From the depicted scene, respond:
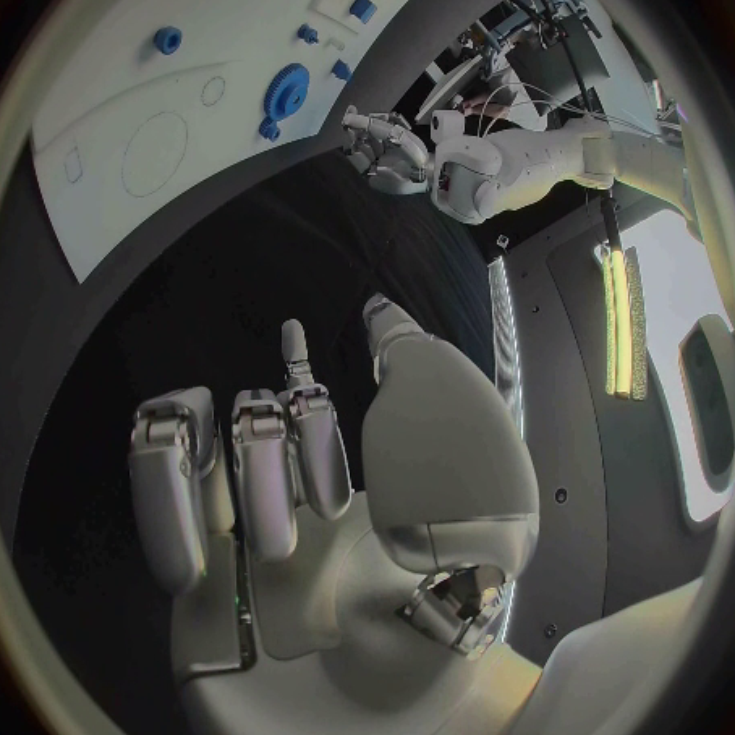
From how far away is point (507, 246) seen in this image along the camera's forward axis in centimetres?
257.9

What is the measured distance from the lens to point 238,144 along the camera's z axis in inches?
6.87

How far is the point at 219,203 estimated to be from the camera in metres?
0.230

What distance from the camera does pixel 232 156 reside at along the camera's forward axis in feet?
0.591

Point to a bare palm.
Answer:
[321,588]

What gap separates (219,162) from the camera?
169 millimetres

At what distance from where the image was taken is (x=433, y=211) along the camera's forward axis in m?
1.800

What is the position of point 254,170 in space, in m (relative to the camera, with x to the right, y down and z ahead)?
(-0.171, -0.247, 0.259)

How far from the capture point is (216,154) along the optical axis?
0.155m

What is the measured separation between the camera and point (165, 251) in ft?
0.594
